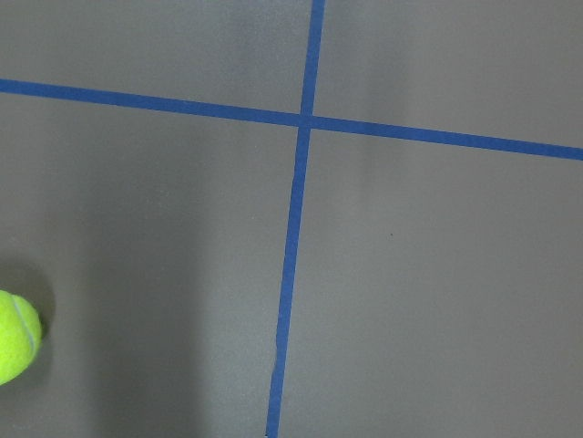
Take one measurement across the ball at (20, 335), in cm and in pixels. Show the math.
Actual size ≈ 5.2 cm
Endpoints: (20, 297), (20, 373)
Size in the image = 373 - 297 = 76 px
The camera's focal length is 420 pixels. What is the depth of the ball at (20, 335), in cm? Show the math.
Depth = focal length × actual size / size in the image = 420 × 5.2 / 76 = 28.7 cm
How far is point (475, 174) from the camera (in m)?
0.349
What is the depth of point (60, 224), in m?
0.327
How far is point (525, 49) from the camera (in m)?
0.345
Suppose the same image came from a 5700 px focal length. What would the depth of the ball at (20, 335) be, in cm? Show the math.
Depth = focal length × actual size / size in the image = 5700 × 5.2 / 76 = 390.0 cm
